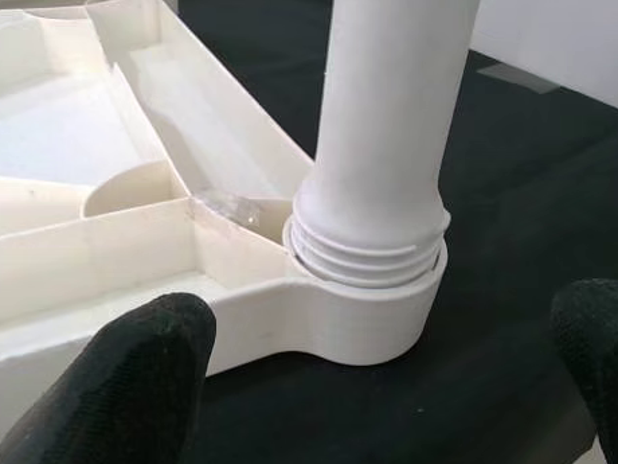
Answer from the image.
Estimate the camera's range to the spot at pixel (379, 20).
0.129 m

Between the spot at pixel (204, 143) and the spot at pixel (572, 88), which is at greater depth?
the spot at pixel (572, 88)

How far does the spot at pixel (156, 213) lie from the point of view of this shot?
0.186 m

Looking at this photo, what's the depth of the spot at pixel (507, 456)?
0.167 m

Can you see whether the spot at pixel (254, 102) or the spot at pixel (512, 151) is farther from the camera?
the spot at pixel (512, 151)

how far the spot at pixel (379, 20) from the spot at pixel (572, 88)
0.312 m

